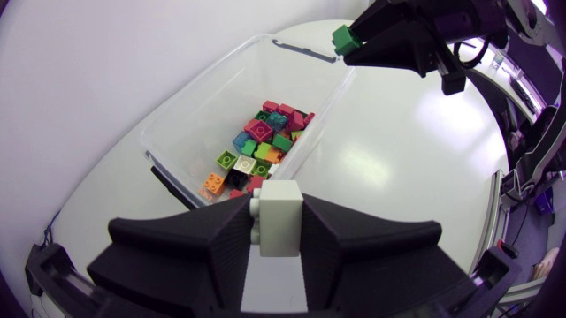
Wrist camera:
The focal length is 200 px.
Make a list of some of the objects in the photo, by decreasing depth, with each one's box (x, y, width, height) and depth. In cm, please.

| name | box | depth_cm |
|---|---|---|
| red toy brick | [263, 101, 16, 12] | 41.1 |
| red toy brick | [276, 103, 18, 14] | 40.2 |
| blue toy brick | [265, 112, 22, 20] | 38.4 |
| red toy brick | [244, 119, 29, 24] | 37.1 |
| blue toy brick | [233, 132, 17, 21] | 36.8 |
| lime green toy brick | [216, 150, 21, 21] | 36.6 |
| lime green toy brick | [241, 139, 16, 18] | 36.3 |
| red toy brick | [285, 111, 20, 22] | 36.0 |
| lime green toy brick | [254, 142, 17, 18] | 35.8 |
| lime green toy brick | [251, 160, 20, 18] | 34.9 |
| orange toy brick | [264, 147, 17, 16] | 34.9 |
| lime green toy brick | [272, 134, 20, 18] | 34.4 |
| orange toy brick | [203, 173, 23, 23] | 33.8 |
| red toy brick | [247, 175, 17, 18] | 32.6 |
| clear plastic bin | [141, 34, 212, 173] | 29.9 |
| lime green toy brick | [332, 25, 29, 31] | 16.3 |

